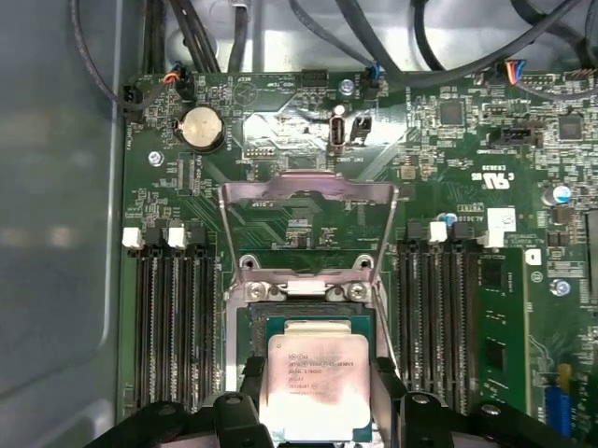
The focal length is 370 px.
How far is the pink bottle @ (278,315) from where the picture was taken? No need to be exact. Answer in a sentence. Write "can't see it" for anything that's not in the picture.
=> can't see it
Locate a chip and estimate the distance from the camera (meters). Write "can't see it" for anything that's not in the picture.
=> (317,398), 0.15 m
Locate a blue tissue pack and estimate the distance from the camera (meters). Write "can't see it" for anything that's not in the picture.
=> can't see it
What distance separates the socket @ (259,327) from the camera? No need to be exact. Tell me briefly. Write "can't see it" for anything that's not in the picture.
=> Approximately 0.17 m.
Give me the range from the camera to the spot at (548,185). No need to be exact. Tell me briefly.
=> Depth: 0.18 m.
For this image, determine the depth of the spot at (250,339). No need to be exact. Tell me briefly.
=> Looks like 0.17 m.
